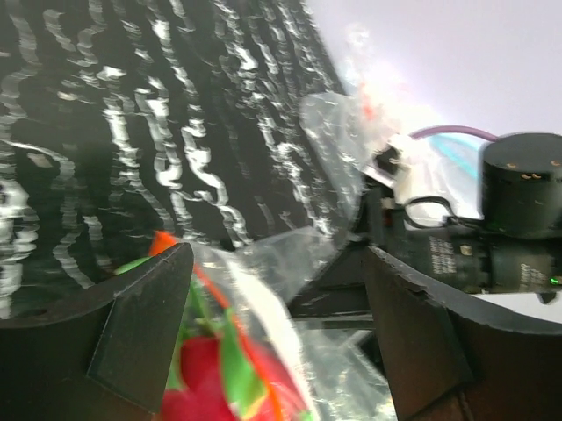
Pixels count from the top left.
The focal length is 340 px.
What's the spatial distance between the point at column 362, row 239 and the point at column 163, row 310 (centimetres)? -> 18.8 cm
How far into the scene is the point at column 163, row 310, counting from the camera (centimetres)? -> 11.5 cm
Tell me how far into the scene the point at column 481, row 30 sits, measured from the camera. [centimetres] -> 55.9 cm
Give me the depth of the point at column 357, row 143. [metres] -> 0.572 m
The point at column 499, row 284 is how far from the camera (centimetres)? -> 25.2 cm
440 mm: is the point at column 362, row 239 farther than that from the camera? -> no
